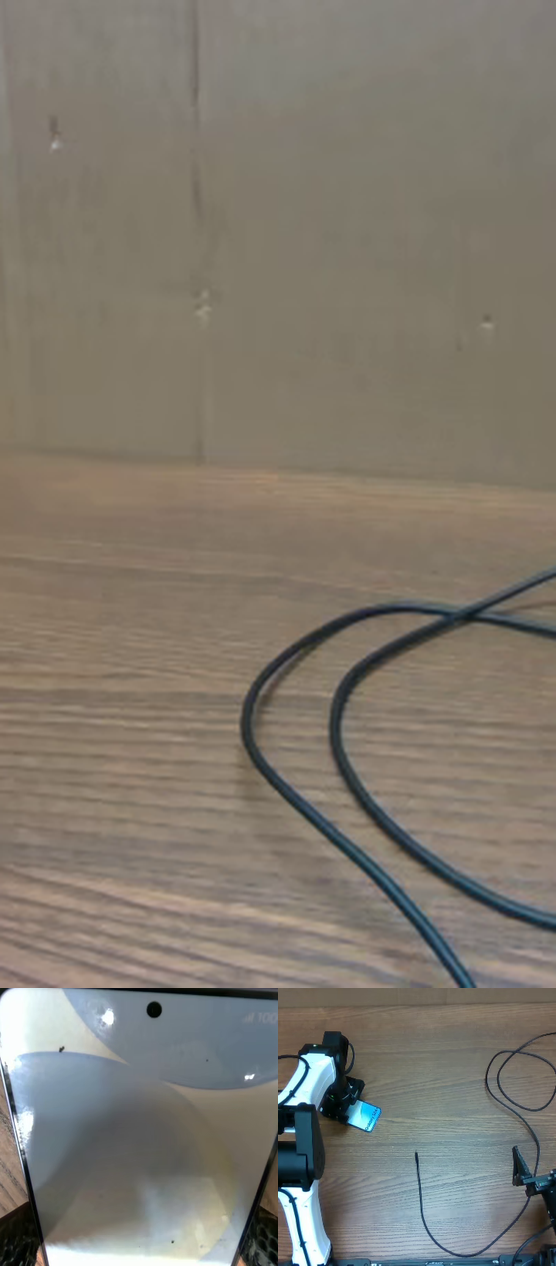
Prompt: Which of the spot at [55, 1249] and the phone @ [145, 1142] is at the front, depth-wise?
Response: phone @ [145, 1142]

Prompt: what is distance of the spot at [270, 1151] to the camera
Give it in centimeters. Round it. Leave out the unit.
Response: 7

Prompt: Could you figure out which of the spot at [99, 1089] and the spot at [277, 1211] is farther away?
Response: spot at [277, 1211]

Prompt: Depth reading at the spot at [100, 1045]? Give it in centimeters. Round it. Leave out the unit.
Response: 6

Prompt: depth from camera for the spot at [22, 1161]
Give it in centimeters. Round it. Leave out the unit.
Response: 8

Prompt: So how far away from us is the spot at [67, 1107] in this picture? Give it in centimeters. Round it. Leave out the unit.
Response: 7

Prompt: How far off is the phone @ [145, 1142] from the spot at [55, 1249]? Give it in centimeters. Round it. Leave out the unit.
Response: 6

